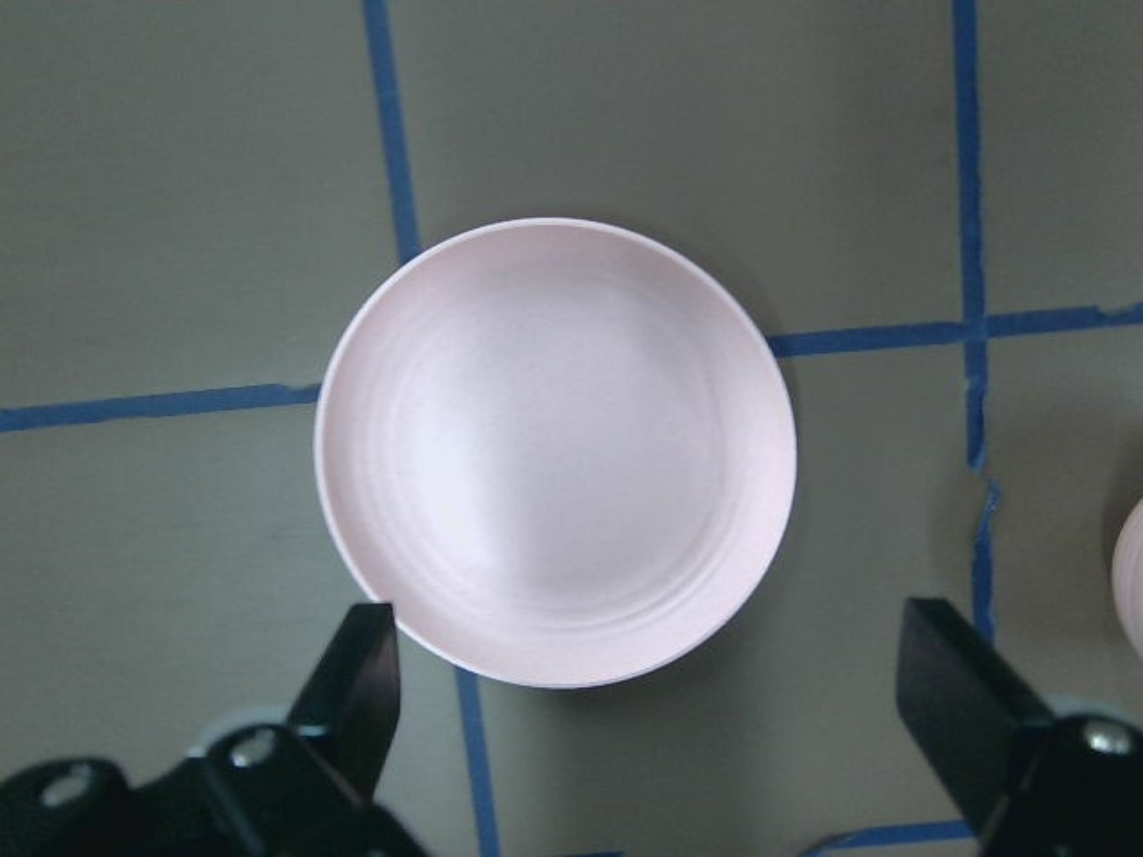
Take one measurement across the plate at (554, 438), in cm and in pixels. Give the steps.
Actual size ≈ 19.8 cm
Opposite edges: (390, 279), (720, 623)
Apparent size = √((720 - 390)² + (623 - 279)²) = 477 px
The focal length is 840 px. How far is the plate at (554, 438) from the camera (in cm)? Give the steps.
Depth = focal length × actual size / apparent size = 840 × 19.8 / 477 = 34.9 cm
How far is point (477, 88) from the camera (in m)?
0.347
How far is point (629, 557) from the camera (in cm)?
37.2
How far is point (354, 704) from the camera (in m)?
0.119
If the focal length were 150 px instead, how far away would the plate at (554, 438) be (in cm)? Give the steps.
Depth = focal length × actual size / apparent size = 150 × 19.8 / 477 = 6.2 cm
